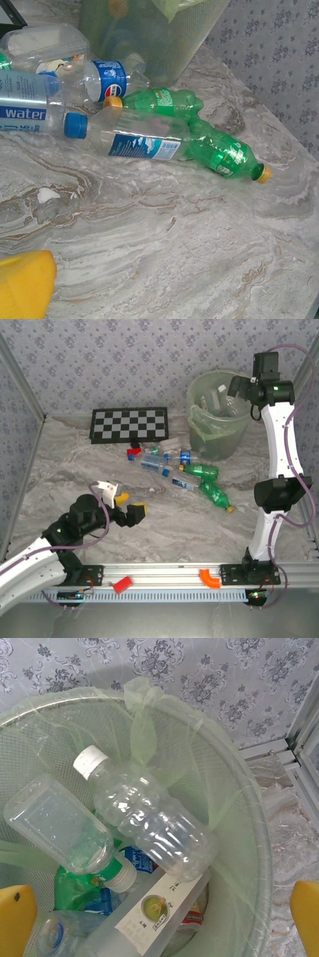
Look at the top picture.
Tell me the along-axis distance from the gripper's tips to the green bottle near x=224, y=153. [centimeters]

30 cm.

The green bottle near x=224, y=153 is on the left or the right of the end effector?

Right.

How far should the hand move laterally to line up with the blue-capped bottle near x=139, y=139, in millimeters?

59 mm to the left.

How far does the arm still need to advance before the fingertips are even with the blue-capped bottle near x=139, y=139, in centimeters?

25 cm.

